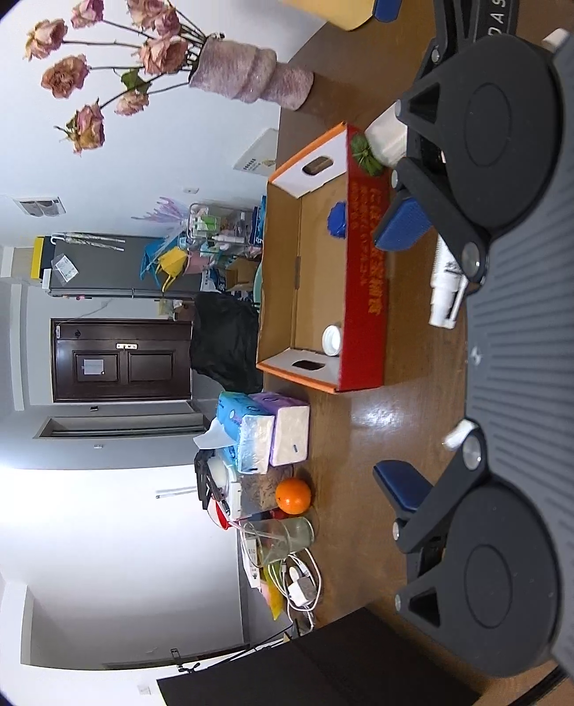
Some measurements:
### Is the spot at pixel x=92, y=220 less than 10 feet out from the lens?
Yes.

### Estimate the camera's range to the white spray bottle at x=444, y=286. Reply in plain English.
The camera is 0.9 feet from the white spray bottle at x=444, y=286.

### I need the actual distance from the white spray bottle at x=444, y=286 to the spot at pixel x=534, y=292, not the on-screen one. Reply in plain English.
Somewhere around 0.9 feet.

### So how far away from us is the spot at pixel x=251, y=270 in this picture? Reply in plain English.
Approximately 7.6 feet.

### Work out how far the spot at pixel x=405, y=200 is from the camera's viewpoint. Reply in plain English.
It's about 0.3 feet away.

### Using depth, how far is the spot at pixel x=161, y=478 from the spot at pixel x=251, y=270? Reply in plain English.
Approximately 6.2 feet.

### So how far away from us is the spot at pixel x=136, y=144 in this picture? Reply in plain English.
Estimated at 3.8 feet.

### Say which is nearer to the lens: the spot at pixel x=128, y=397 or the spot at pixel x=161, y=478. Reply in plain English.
Looks like the spot at pixel x=161, y=478.

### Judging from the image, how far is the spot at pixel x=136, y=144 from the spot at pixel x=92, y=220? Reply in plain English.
About 4.3 feet.

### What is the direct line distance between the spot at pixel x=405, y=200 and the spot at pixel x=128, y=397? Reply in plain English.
Estimated: 16.4 feet.

